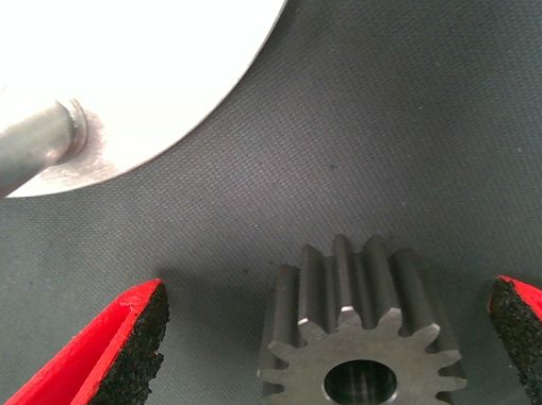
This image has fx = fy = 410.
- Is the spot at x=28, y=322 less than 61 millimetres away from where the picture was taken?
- Nope
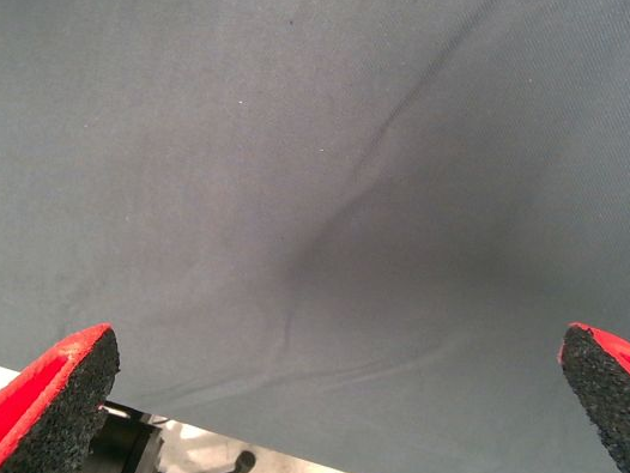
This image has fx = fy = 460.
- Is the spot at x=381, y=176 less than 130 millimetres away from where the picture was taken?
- Nope
